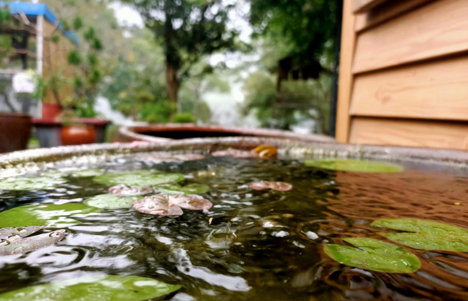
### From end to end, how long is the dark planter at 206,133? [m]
That's around 0.78 m.

